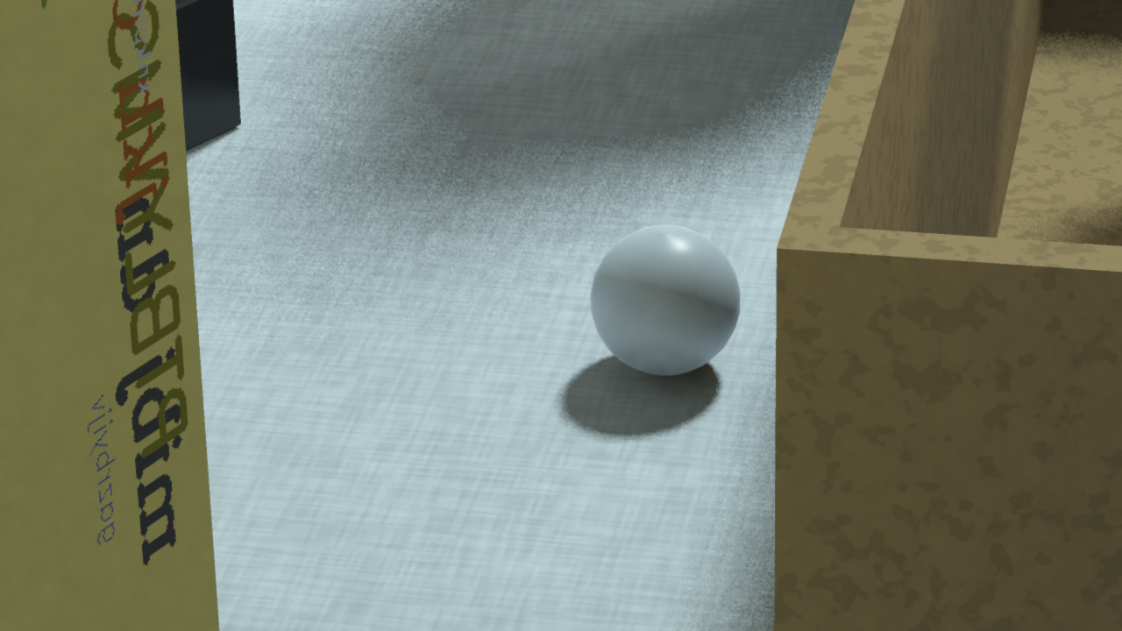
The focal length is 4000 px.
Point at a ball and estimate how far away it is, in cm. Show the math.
Position in the image: (665, 300)
Endpoints: (665, 225), (665, 375)
Size in the image = 375 − 225 = 150 px
Real size ≈ 2.5 cm
Depth = focal length × real size / size in the image = 4000 × 2.5 / 150 = 66.7 cm
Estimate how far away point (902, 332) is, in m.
0.457
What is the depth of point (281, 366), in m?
0.684
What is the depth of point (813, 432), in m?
0.466
